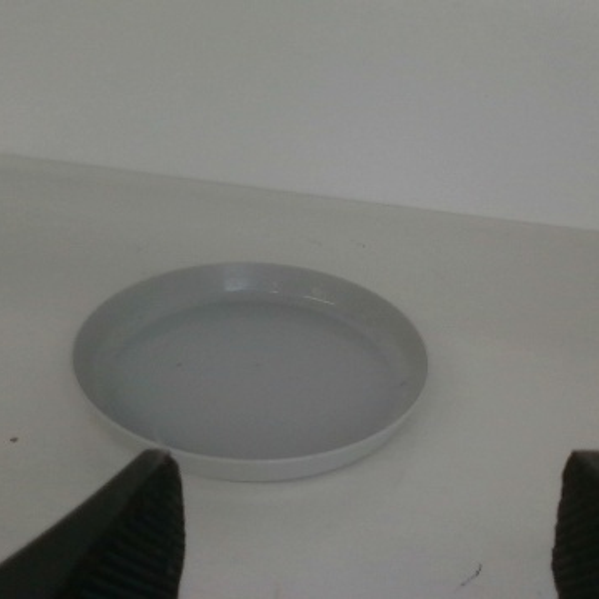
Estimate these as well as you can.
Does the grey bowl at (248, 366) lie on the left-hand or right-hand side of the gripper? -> The answer is left.
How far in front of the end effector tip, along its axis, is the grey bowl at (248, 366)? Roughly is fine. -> The grey bowl at (248, 366): 0.28m.
